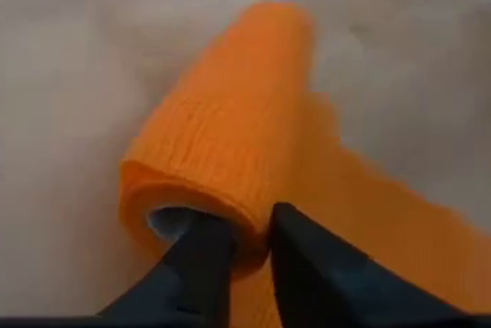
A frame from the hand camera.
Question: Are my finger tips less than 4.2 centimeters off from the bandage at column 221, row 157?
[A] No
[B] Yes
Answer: [B] Yes

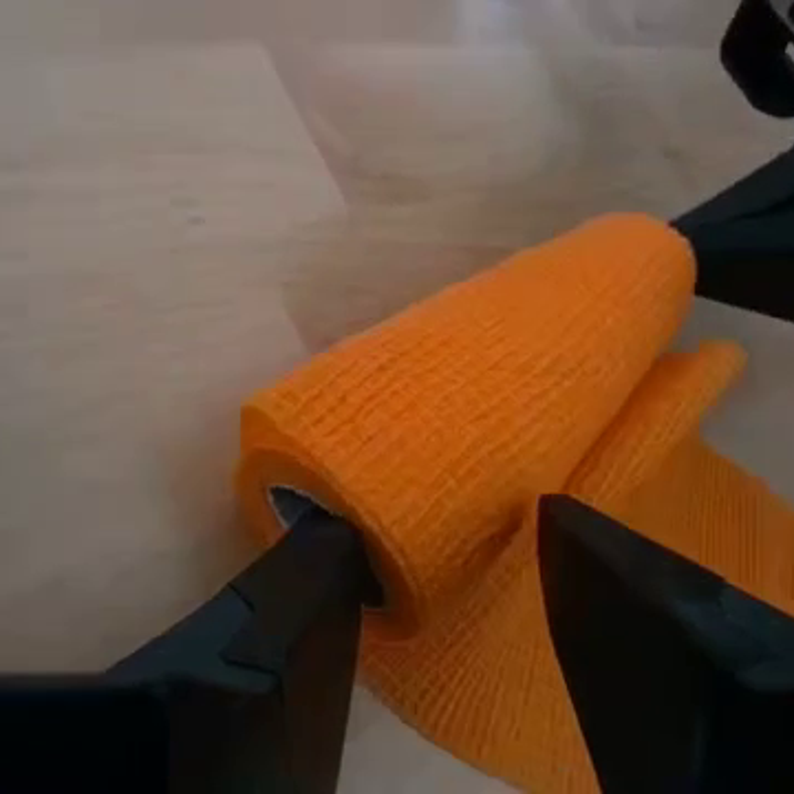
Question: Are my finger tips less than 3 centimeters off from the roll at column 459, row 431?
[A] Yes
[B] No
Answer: [A] Yes

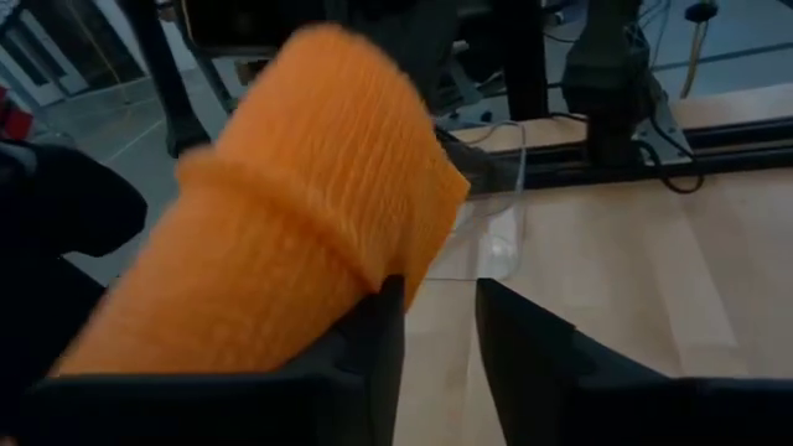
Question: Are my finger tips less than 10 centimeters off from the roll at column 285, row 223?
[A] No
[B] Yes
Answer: [B] Yes

